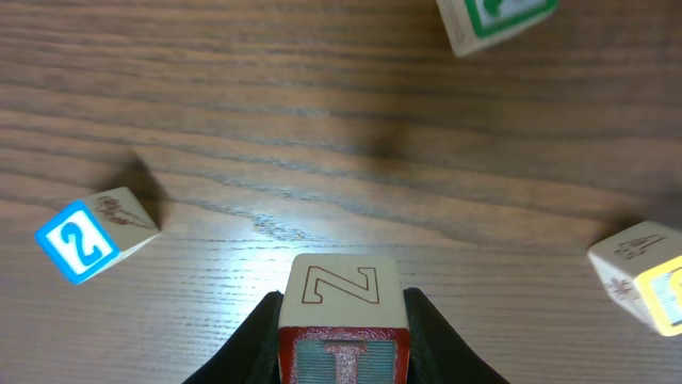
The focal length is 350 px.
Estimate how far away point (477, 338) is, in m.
0.17
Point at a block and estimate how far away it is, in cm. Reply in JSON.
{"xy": [102, 227], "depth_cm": 14.9}
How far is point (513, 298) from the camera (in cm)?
16.9
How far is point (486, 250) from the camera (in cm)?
16.6
